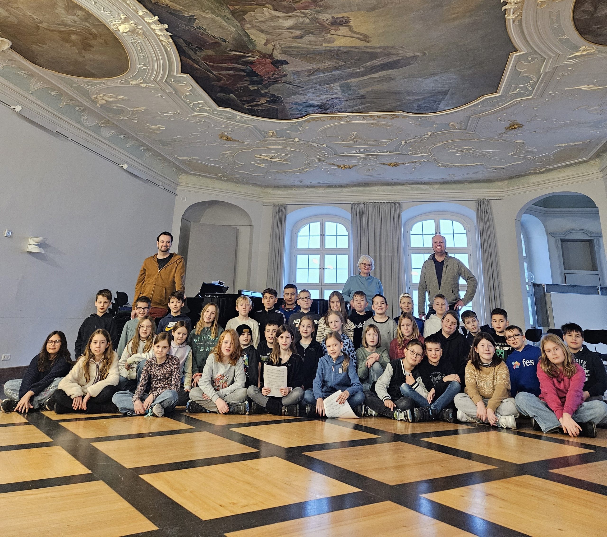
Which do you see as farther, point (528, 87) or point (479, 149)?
point (479, 149)

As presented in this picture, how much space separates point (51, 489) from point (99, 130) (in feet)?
24.1

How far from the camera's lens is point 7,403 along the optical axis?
145 inches

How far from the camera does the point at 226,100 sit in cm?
678

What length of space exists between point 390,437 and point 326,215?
342 inches

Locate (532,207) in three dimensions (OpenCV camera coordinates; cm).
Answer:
(605, -161, 1130)

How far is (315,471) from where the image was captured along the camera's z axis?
2061 mm

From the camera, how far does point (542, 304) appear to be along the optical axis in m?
9.30

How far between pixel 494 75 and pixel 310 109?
2.75 metres

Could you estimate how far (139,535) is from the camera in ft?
4.28

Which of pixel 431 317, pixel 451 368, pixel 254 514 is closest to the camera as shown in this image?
pixel 254 514

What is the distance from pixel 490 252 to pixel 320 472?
28.4 feet

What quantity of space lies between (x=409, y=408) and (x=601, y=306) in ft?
24.7

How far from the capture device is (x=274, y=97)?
6672 mm

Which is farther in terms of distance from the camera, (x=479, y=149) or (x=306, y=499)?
(x=479, y=149)

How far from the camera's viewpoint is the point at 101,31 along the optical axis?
5.20 m

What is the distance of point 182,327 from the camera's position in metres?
4.31

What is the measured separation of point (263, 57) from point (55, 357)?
4.41m

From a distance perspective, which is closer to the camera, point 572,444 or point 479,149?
point 572,444

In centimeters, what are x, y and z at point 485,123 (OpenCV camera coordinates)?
(307, -244, 721)

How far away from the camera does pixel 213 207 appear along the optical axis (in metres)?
10.7

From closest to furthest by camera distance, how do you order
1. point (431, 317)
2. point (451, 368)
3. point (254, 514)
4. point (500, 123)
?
point (254, 514) → point (451, 368) → point (431, 317) → point (500, 123)

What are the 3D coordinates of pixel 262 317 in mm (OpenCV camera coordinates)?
(-516, 624, 5430)
